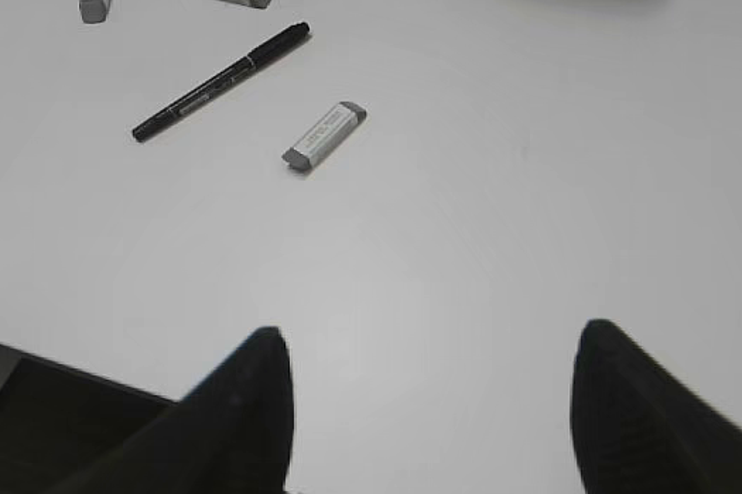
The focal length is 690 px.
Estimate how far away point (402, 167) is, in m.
0.427
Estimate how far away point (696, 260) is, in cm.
39.0
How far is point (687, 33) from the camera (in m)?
0.484
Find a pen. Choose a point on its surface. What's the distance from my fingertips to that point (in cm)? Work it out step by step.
Where the fingertips would meet: at (435, 378), depth ~ 12.1 cm
Pen: at (290, 37), depth ~ 47.7 cm
Ahead = object depth - fingertip depth = 47.7 - 12.1 = 35.6 cm
Right of the fingertips ~ -10.3 cm
Down from the fingertips ~ -16.0 cm
Distance = sqrt(ahead**2 + right**2 + down**2) = sqrt(35.6**2 + (-10.3)**2 + (-16.0)**2) = 40.4 cm
